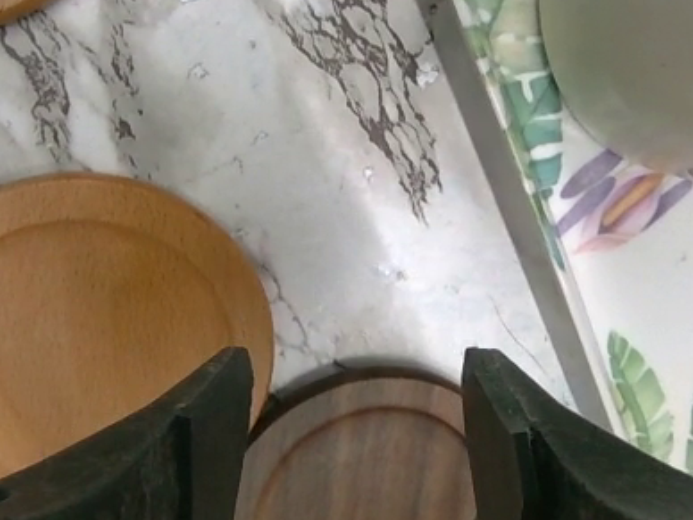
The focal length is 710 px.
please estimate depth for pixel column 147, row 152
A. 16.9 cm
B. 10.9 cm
A. 16.9 cm

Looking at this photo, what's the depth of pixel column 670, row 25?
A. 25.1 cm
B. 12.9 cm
B. 12.9 cm

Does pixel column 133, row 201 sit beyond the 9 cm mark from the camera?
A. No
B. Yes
B. Yes

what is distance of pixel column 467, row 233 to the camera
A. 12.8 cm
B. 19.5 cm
B. 19.5 cm

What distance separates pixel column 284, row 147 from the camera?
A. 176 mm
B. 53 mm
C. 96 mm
A. 176 mm

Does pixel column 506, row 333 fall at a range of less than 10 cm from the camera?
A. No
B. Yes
A. No

